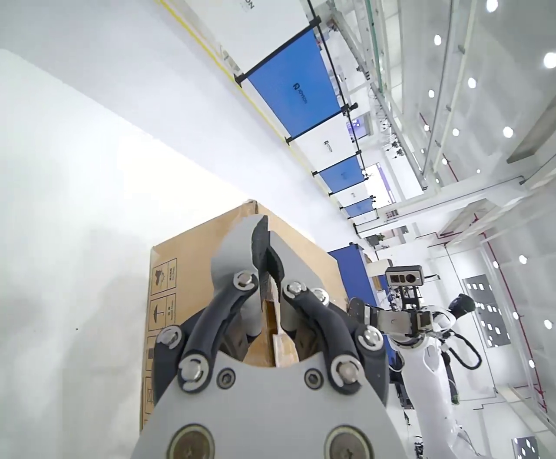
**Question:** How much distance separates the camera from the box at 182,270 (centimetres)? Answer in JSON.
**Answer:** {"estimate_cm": 21.8}

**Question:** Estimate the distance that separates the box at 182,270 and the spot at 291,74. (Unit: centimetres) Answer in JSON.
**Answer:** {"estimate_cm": 337.8}

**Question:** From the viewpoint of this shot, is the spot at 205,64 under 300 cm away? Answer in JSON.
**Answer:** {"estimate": true}

